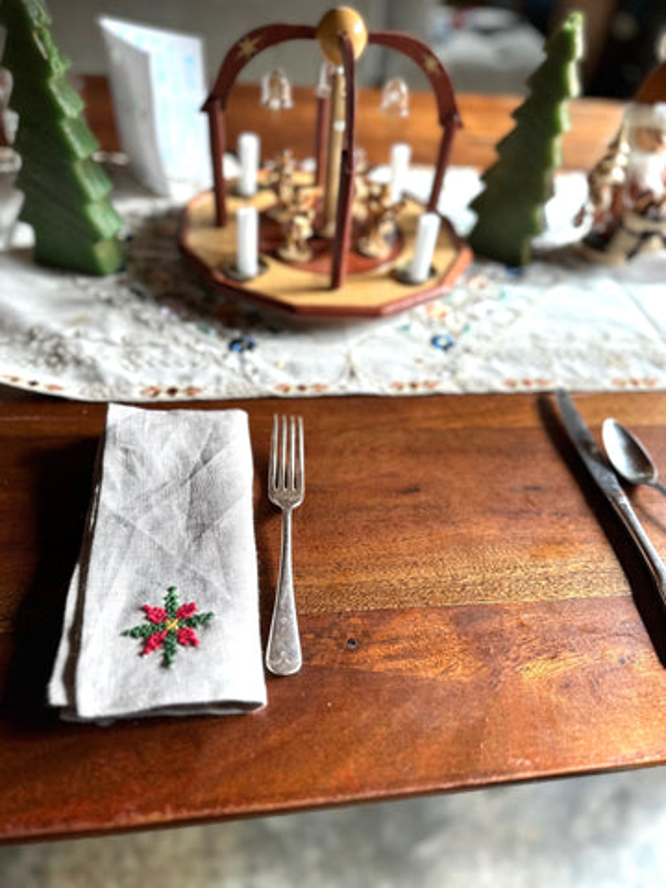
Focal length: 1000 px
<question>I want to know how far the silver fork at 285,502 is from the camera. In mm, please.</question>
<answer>682 mm</answer>
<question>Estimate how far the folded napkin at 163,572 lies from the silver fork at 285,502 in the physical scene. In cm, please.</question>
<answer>10.2 cm</answer>
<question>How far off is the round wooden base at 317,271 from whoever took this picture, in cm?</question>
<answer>83.0 cm</answer>
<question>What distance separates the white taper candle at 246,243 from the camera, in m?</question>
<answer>0.797 m</answer>
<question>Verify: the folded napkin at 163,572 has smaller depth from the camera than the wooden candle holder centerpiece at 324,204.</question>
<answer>Yes</answer>
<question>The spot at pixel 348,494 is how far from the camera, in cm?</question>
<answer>70.3 cm</answer>
